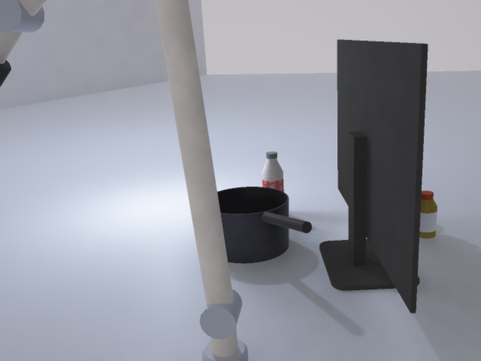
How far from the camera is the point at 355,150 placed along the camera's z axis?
94.8 centimetres

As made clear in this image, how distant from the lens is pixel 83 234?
1307 mm

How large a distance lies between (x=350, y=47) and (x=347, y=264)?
1.505ft

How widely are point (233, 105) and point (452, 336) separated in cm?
289.5

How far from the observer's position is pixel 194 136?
2.056 ft

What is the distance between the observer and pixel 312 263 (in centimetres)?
106.2

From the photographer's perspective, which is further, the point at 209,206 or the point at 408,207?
the point at 408,207

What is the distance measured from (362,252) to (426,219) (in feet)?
0.752

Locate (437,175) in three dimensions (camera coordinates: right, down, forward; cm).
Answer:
(64.4, -1.6, 162.1)

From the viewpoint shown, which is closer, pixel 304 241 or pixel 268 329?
pixel 268 329

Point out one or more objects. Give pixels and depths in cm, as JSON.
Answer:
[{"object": "monitor", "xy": [379, 166], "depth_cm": 86.2}, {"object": "pot", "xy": [256, 228], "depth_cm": 105.9}]

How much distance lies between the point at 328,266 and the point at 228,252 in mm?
218

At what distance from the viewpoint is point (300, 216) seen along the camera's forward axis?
1.339m

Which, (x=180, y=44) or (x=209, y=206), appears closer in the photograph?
(x=180, y=44)

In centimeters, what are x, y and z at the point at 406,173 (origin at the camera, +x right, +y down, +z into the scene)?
(23.9, -1.0, 71.0)

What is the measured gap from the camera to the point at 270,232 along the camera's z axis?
1074 mm

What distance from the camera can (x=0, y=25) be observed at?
0.652 m

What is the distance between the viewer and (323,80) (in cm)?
489.4
